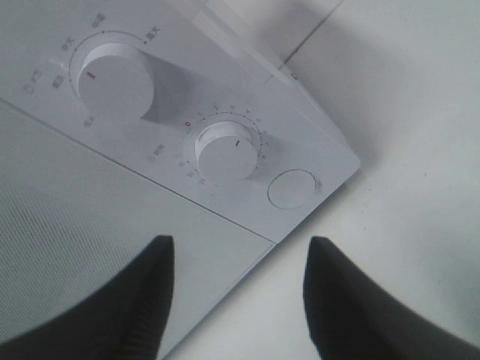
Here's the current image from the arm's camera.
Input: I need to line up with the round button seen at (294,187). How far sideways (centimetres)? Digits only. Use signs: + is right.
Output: 3.6
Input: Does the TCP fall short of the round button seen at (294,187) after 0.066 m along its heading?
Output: Yes.
